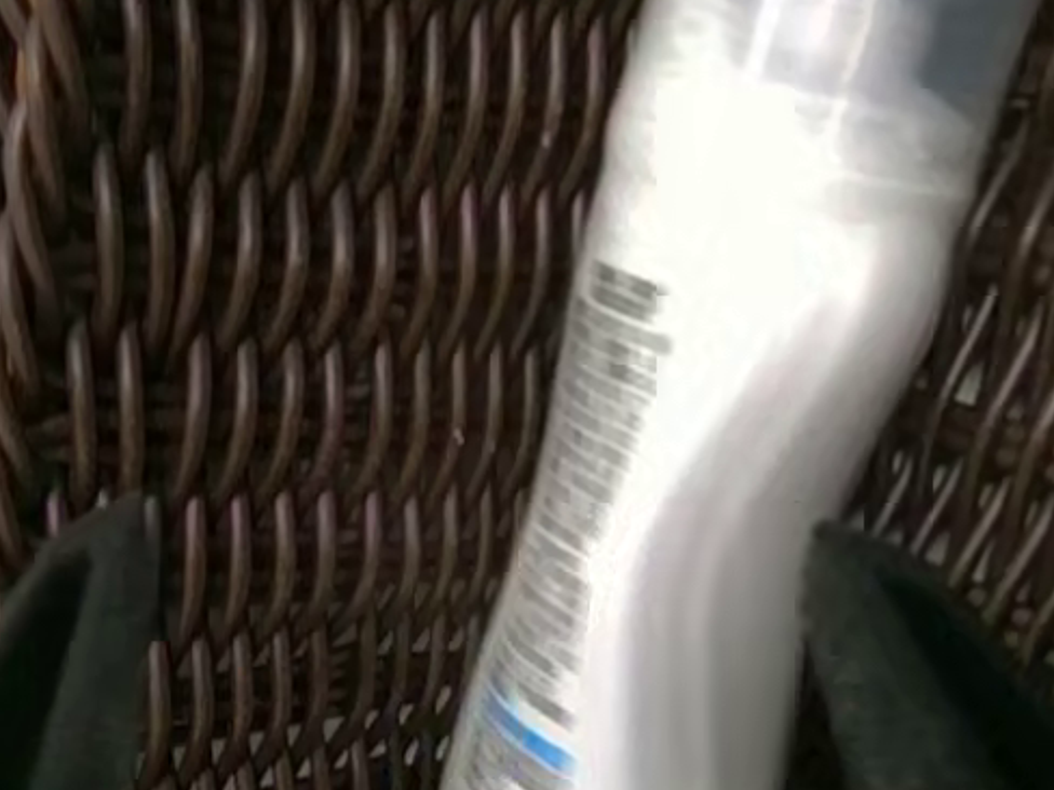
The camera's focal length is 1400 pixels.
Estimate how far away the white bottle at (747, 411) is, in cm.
15.6
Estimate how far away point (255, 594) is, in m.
0.181
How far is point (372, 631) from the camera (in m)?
0.194
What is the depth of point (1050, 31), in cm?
15.6
